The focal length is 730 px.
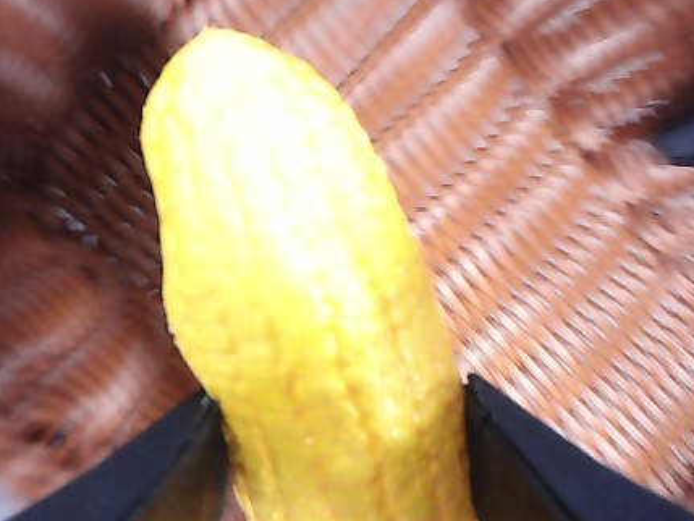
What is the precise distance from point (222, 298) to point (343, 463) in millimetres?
39

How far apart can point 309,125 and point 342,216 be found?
1.9 centimetres

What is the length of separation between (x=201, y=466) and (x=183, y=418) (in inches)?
0.41

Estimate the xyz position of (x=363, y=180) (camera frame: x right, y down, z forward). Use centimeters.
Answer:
(0.3, -1.6, 14.5)

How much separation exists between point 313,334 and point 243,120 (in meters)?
0.042

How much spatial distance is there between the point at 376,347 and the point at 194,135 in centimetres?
5.2

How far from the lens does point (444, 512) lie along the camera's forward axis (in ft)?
0.485

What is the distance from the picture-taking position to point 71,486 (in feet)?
0.379

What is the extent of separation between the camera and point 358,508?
5.54 inches

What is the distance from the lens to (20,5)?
18.3 cm

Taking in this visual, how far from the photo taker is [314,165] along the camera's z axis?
5.46 inches

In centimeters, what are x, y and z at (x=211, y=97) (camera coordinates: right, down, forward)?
(-2.6, -3.1, 13.9)

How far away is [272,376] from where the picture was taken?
13.8 cm

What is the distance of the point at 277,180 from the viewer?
135mm

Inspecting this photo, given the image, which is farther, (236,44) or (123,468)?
(236,44)

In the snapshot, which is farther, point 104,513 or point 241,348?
point 241,348

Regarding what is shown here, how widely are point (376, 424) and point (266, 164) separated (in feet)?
0.173

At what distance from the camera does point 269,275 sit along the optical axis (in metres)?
0.133

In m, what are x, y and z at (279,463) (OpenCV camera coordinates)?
(-0.013, 0.040, 0.144)

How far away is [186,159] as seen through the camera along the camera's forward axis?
137 millimetres
